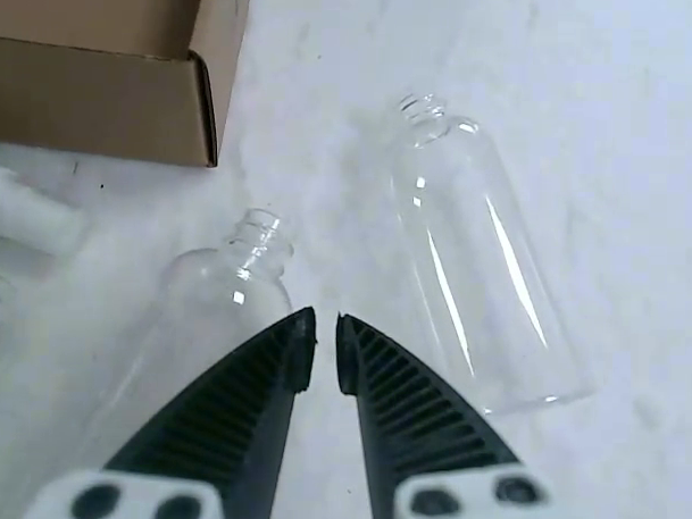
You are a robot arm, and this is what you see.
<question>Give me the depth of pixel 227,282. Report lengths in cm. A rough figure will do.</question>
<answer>around 17 cm</answer>
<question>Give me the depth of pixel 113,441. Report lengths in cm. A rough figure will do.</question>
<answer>around 15 cm</answer>
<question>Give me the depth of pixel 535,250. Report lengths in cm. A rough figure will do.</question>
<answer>around 20 cm</answer>
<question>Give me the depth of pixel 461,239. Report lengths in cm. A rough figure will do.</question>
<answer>around 19 cm</answer>
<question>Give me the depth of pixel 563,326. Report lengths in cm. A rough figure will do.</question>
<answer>around 19 cm</answer>
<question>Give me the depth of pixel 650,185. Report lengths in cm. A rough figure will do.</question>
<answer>around 22 cm</answer>
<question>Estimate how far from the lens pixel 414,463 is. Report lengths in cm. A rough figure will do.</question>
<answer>around 9 cm</answer>
